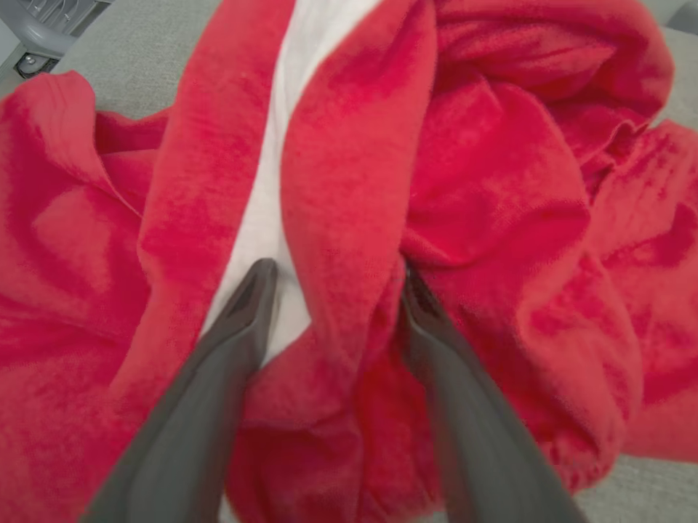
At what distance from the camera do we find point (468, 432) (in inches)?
2.57

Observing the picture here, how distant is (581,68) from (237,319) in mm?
116

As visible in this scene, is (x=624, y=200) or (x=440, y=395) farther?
(x=624, y=200)

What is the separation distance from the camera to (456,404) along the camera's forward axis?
7.0 cm

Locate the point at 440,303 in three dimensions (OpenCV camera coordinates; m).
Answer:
(0.025, 0.011, 0.097)

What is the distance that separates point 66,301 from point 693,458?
18.3cm

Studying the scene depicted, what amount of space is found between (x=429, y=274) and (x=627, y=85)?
0.294 ft

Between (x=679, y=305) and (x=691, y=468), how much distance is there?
0.188 ft

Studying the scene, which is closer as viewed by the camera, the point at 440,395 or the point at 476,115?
the point at 440,395

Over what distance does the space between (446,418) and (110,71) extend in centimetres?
23.5

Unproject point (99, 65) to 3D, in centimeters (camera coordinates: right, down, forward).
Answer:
(-14.4, -11.4, 18.5)

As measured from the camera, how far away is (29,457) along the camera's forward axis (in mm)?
80

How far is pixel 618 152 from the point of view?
4.87 inches

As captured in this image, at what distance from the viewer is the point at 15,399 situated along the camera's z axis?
8.5cm

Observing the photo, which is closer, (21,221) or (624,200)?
(21,221)

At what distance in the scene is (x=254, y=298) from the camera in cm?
8.5

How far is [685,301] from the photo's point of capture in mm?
114

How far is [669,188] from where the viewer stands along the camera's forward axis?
12.3 centimetres

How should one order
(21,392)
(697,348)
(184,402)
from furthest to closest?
(697,348), (21,392), (184,402)

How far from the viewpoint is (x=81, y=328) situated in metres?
0.09

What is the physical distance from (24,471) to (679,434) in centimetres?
17.6

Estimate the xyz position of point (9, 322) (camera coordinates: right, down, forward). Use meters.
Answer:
(-0.097, 0.018, 0.090)

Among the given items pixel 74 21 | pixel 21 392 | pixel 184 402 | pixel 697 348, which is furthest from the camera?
pixel 74 21
